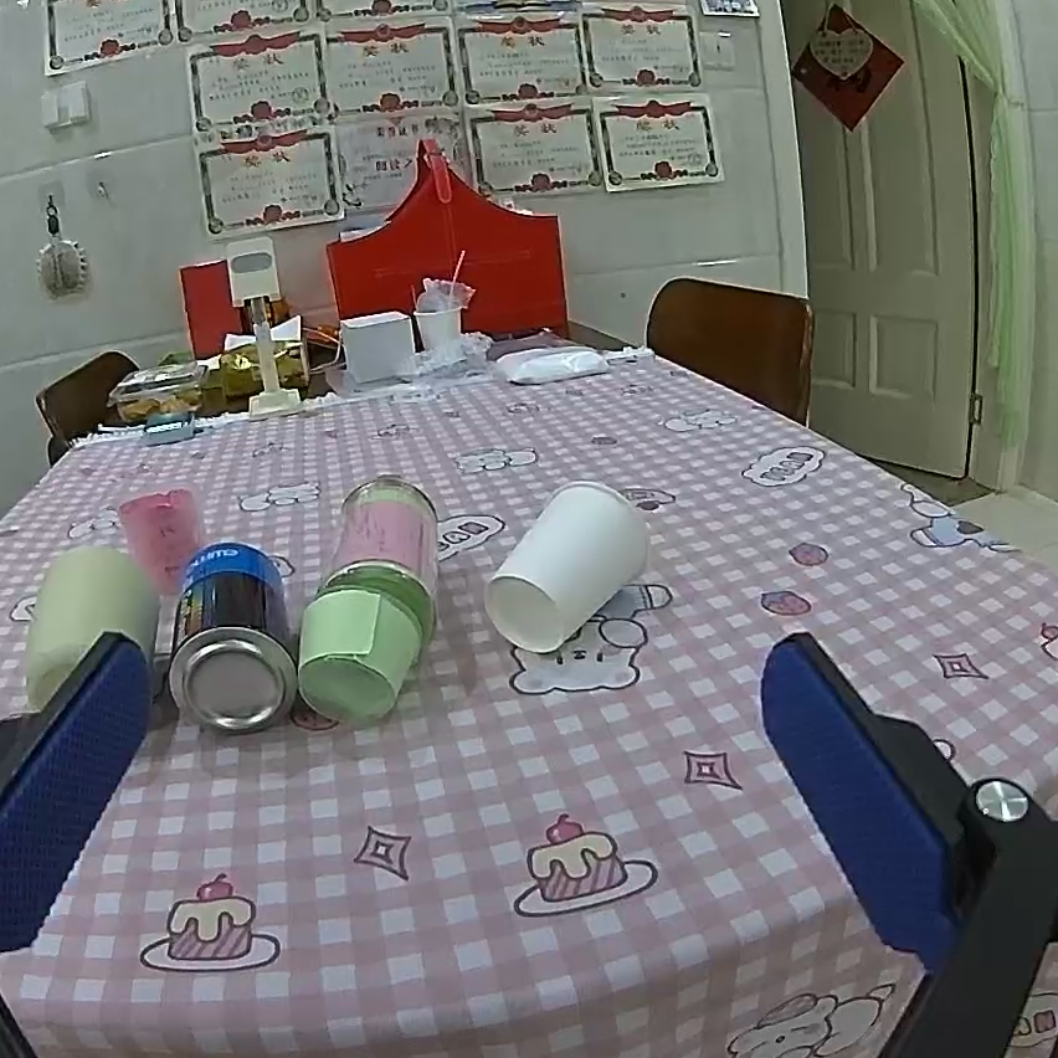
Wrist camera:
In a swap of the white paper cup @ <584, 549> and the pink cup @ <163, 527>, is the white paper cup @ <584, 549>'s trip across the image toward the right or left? Left.
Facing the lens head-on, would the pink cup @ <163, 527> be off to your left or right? Right.
